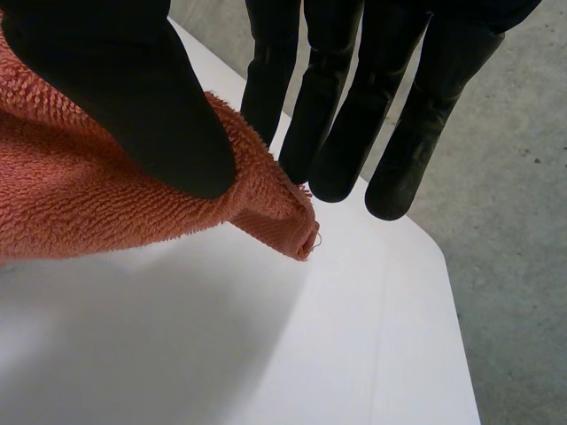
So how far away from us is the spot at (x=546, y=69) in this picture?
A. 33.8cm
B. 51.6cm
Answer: B. 51.6cm
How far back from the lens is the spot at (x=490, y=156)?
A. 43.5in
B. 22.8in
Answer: B. 22.8in
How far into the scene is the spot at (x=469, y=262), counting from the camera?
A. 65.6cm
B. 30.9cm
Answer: A. 65.6cm
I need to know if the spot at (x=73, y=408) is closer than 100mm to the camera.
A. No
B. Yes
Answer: A. No
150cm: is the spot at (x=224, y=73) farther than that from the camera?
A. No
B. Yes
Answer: A. No
